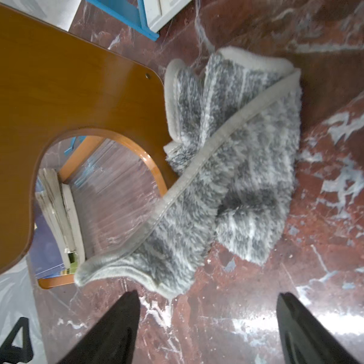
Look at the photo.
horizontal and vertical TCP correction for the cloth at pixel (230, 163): Right: 1.4 centimetres; up: 4.2 centimetres
